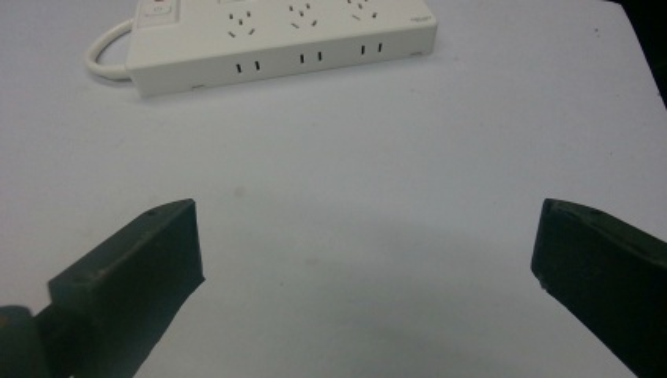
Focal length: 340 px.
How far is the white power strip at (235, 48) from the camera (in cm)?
23.8
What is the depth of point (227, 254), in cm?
17.0
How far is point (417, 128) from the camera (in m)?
0.215
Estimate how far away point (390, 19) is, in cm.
24.1
